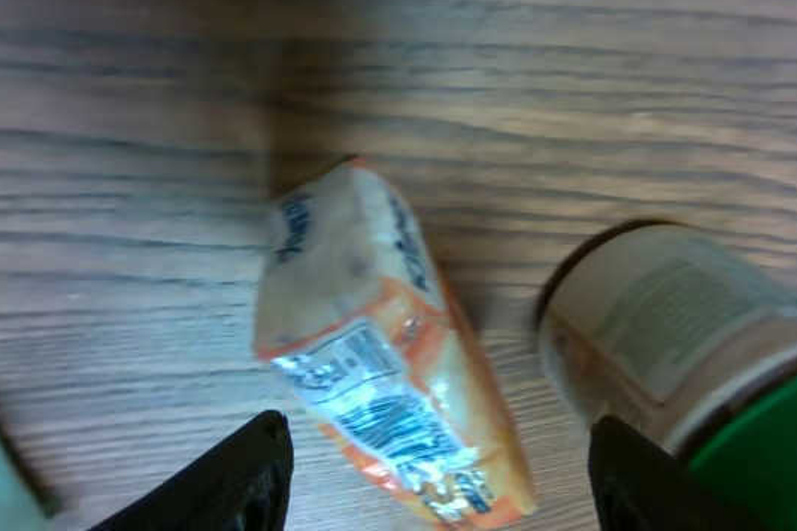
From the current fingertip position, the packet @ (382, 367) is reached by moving 0.010 m to the left, 0.022 m up and 0.006 m back.
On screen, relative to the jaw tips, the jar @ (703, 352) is higher.
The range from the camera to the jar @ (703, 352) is 0.101 m.
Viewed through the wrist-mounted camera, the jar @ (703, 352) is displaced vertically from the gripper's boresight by 0.012 m up.
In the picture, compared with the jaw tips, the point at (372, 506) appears lower.
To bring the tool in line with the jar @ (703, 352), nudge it right.
